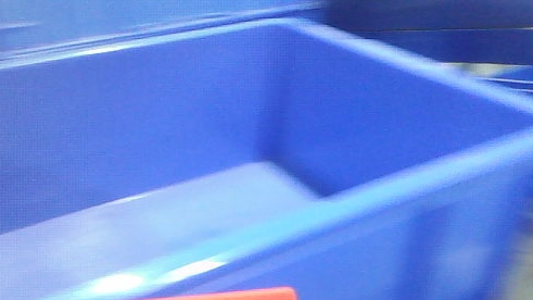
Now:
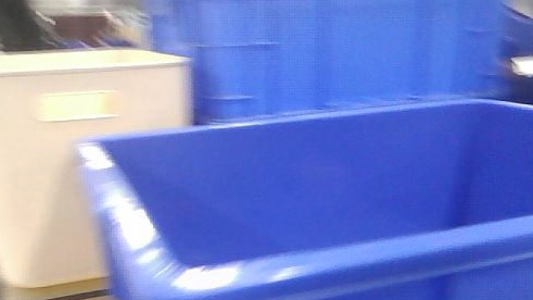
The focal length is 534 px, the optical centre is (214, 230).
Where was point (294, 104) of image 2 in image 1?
[89, 29]
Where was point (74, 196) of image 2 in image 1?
out of view
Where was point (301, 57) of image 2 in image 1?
out of view
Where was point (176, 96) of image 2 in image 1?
out of view
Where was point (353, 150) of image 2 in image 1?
[154, 82]
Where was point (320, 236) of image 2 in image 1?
[130, 173]
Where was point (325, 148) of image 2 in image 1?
[122, 83]
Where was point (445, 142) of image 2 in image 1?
[251, 66]
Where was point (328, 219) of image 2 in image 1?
[136, 155]
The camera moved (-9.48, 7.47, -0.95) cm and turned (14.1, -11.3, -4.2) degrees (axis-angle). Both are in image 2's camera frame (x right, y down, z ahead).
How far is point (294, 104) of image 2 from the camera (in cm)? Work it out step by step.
In image 1: (89, 29)
Lens distortion: small
Corrected for the turn = (89, 29) rotated by (-14.1, 11.3, 4.2) degrees = (210, 168)
Disparity in x = 210 - 294 = -84 px
Pixels from centre = 210 - 214 = -4 px
Depth = (focal length * move right - pixels from centre * move ahead) / disparity = (534 * (-9.48) - (-4) * (-0.95)) / (-84) = (-5062.32 - 3.8) / (-84) = -5066.12 / (-84) = 60.3 cm
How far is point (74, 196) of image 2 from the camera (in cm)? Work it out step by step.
In image 1: out of view, so can't triangulate
Depth by eye ≈ 55.7 cm
